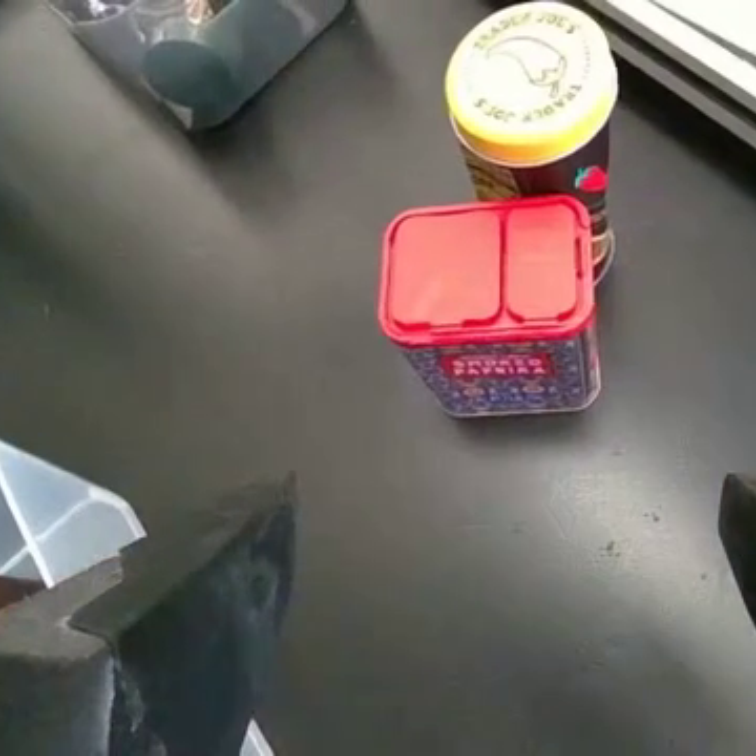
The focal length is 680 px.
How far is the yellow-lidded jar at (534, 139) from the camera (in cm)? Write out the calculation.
Actual size ≈ 4.5 cm
Opposite edges: (457, 137), (608, 141)
Size in the image = √((608 − 457)² + (141 − 137)²) = 151 px
Depth = focal length × actual size ÷ size in the image = 680 × 4.5 ÷ 151 = 20.3 cm
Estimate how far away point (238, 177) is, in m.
0.35
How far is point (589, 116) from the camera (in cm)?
19.0
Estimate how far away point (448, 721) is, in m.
0.24
